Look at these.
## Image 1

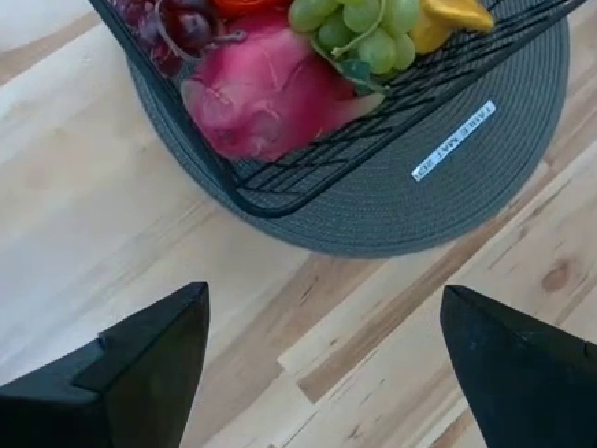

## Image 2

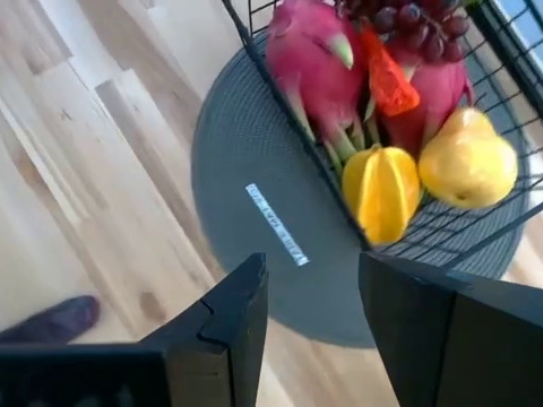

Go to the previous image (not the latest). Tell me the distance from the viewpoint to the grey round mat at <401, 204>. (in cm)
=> Approximately 35.3 centimeters.
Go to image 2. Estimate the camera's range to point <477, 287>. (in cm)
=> Approximately 6.0 centimeters.
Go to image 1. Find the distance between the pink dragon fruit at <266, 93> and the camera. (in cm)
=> Approximately 24.5 centimeters.
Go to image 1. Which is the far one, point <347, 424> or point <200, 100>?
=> Point <347, 424>.
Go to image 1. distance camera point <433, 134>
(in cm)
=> Approximately 36.3 centimeters.
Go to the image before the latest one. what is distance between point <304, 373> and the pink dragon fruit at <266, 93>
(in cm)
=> Approximately 20.2 centimeters.
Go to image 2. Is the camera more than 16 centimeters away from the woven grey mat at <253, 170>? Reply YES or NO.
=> YES.
